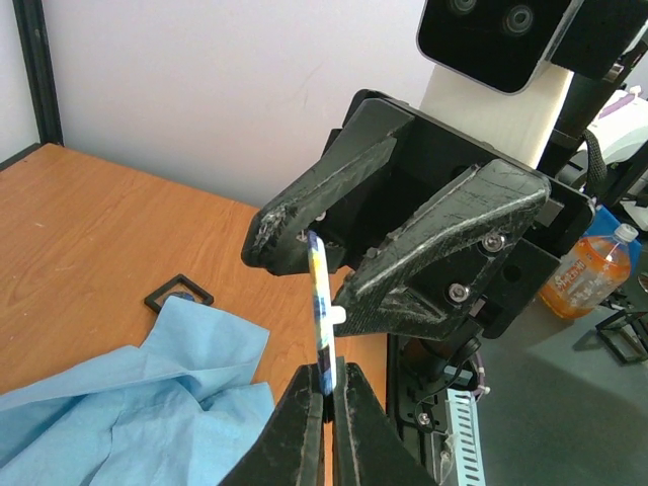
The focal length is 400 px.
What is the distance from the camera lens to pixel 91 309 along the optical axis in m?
0.527

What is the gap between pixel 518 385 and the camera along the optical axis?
625mm

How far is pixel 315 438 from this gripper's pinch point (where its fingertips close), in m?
0.032

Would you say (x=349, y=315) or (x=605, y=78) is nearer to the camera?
(x=349, y=315)

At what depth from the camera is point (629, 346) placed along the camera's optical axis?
764 mm

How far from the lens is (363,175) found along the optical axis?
12.4 centimetres

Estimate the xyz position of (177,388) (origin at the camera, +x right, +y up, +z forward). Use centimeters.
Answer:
(-15.4, -15.5, 42.4)

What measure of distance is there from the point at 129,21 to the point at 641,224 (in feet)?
4.553

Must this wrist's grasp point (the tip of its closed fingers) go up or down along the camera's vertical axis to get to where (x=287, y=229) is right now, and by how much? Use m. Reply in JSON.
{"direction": "up", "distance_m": 0.039}

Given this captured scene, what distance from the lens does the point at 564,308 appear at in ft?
2.514

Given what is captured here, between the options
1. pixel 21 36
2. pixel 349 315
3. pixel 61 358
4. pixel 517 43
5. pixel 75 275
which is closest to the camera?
pixel 349 315

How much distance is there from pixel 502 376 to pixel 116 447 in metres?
0.550

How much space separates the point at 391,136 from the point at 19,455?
421mm

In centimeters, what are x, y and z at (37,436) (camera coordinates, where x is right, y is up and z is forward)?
(-26.7, -18.2, 37.1)

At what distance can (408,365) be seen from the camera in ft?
1.877

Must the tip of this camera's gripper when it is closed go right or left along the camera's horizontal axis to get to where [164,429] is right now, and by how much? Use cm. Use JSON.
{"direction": "left", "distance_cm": 15.1}

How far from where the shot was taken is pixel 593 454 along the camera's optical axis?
56.7 centimetres

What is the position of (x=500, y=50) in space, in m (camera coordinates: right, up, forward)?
(0.057, 0.061, 0.123)

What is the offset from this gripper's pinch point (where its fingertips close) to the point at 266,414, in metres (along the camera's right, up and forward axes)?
(-0.064, -0.164, 0.365)

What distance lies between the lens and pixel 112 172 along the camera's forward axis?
0.750m

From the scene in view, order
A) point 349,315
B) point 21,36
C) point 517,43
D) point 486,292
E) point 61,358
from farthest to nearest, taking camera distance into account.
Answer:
point 21,36 → point 61,358 → point 486,292 → point 517,43 → point 349,315

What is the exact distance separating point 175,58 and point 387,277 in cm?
72.6

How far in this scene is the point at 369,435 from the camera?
62mm

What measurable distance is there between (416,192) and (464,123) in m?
0.032

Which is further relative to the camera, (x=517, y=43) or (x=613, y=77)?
(x=613, y=77)

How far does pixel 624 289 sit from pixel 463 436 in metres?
0.709

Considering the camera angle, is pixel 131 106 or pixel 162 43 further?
pixel 131 106
